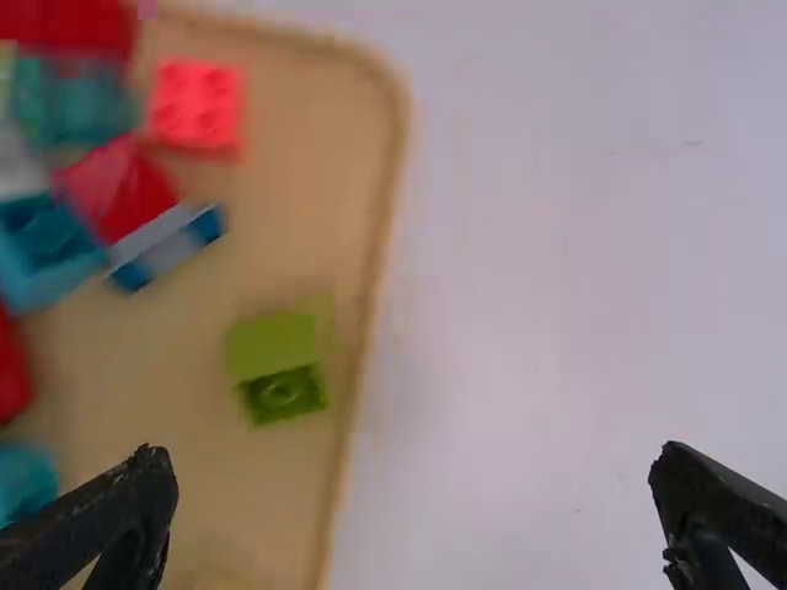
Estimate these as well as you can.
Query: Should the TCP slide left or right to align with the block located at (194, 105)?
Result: Confirmed: left.
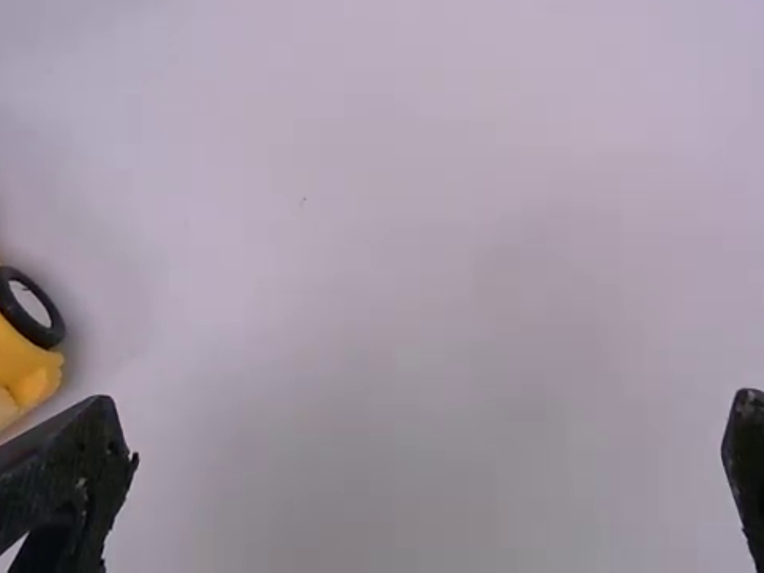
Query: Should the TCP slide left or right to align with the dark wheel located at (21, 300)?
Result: Confirmed: left.
